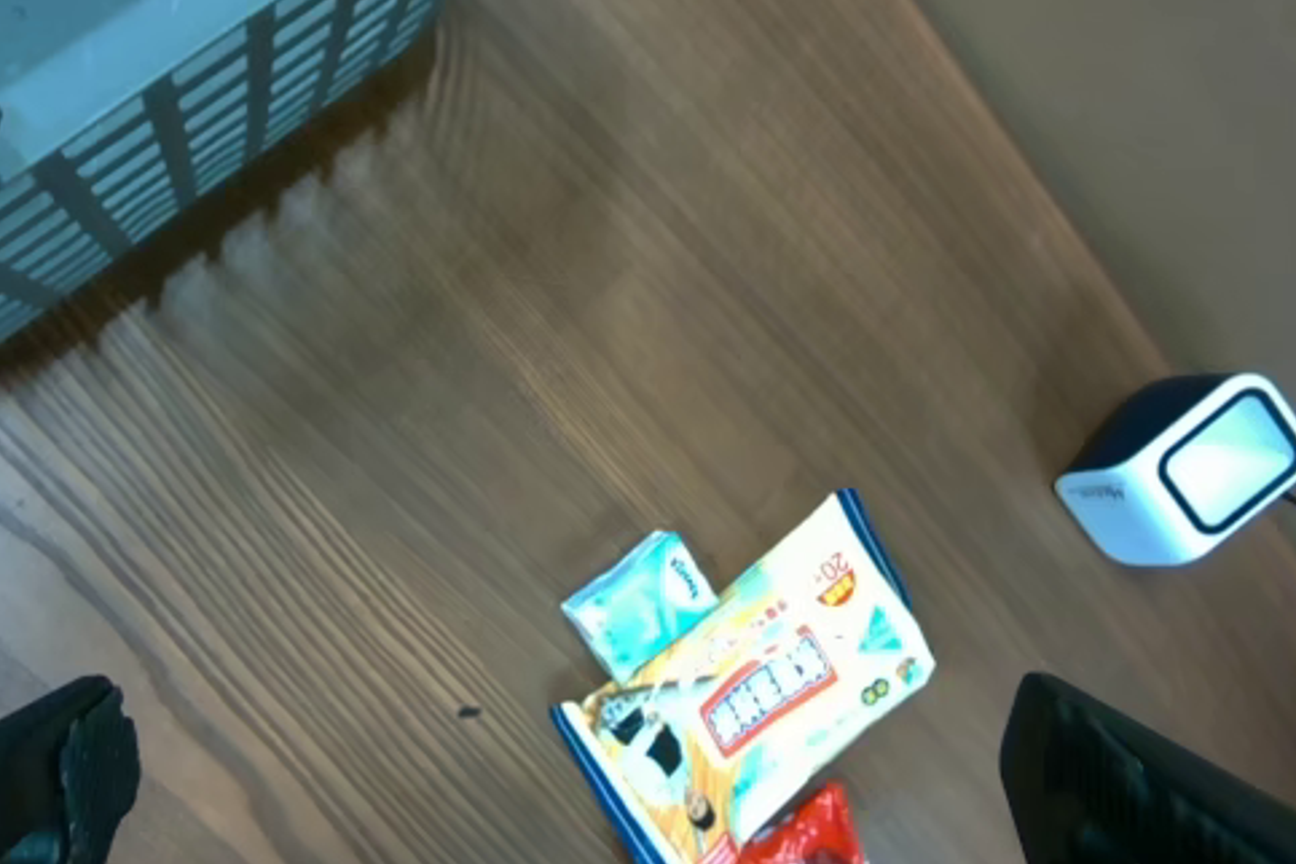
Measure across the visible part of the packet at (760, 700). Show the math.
Physical size: about 21.6 cm
Opposite edges: (609, 817), (903, 591)
Apparent size = sqrt((903 - 609)^2 + (817 - 591)^2) = 371 px
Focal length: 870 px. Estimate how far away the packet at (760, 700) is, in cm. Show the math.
Depth = focal length * physical size / apparent size = 870 * 21.6 / 371 = 50.7 cm
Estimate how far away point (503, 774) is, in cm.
48.0
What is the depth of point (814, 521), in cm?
52.7
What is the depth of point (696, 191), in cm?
53.0
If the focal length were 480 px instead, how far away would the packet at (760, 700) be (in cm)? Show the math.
Depth = focal length * physical size / apparent size = 480 * 21.6 / 371 = 27.9 cm
